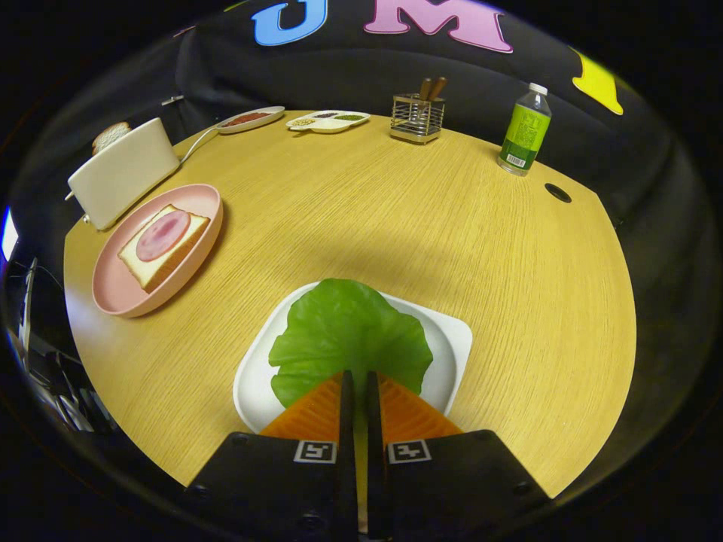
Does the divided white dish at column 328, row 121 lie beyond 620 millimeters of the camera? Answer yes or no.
No
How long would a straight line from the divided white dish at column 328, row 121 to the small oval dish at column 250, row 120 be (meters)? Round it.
0.25 meters
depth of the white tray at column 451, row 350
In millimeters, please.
159 millimeters
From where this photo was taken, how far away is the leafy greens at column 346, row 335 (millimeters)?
159 millimeters
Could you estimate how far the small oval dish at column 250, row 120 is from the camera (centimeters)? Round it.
48 centimeters
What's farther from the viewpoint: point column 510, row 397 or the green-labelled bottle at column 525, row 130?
The green-labelled bottle at column 525, row 130
